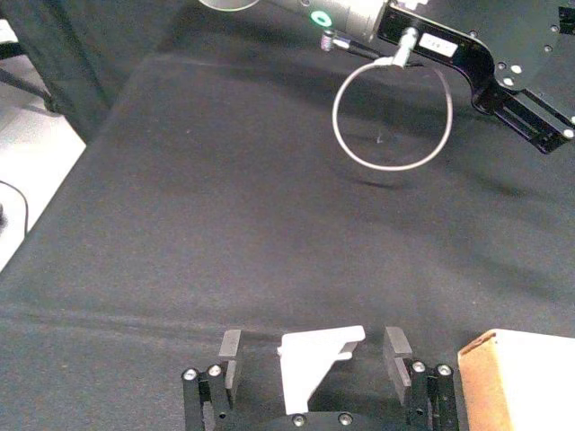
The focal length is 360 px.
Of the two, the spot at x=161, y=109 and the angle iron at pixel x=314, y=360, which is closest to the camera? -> The angle iron at pixel x=314, y=360.
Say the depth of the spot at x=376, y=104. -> 0.335 m.
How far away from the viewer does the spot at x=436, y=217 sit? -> 0.262 m.
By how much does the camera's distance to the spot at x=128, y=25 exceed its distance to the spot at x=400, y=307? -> 0.560 m.
